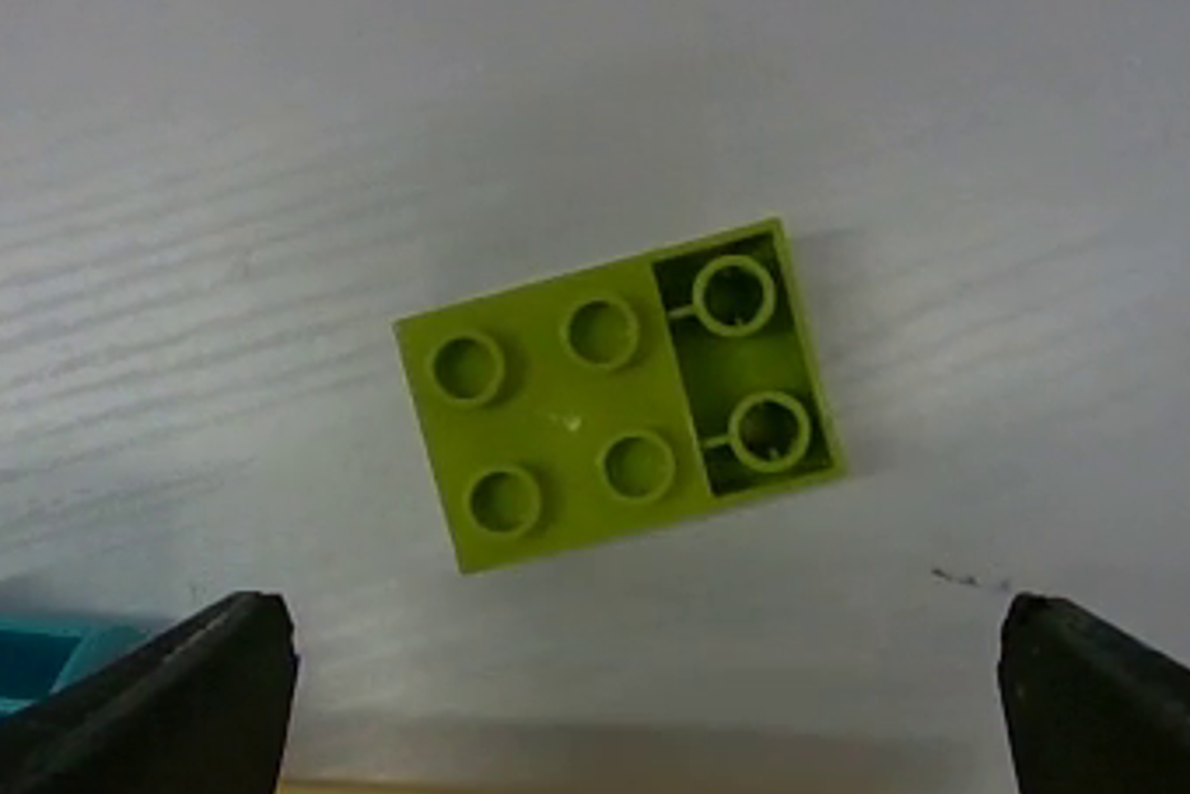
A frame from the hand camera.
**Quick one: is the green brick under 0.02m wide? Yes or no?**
No

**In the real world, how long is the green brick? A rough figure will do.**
0.05m

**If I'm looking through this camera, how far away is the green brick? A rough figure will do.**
0.16m

